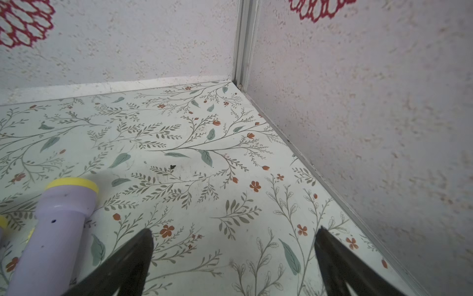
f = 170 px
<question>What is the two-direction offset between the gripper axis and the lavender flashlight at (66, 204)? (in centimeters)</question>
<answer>17.3 cm to the left / 3.8 cm down</answer>
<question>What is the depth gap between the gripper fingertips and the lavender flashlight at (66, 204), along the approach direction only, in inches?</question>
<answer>2.4 in</answer>
